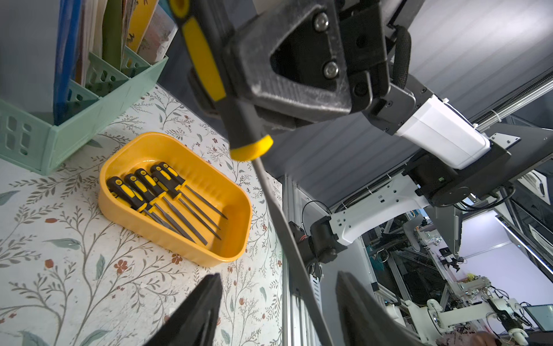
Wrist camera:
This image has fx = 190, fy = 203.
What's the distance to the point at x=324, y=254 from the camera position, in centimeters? The depth of the point at x=324, y=254 is 47.4 cm.
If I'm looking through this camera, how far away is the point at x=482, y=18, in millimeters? The camera sees the point at x=482, y=18 at a depth of 471 mm.
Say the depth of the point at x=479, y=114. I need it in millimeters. The point at x=479, y=114 has a depth from the camera of 611 mm.
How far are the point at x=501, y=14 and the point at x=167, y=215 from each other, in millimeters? The vector from the point at x=501, y=14 to the point at x=167, y=215 has a length of 858 mm.
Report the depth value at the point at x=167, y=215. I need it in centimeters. The camera sees the point at x=167, y=215 at a depth of 34.3 cm.
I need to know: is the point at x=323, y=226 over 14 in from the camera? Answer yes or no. yes
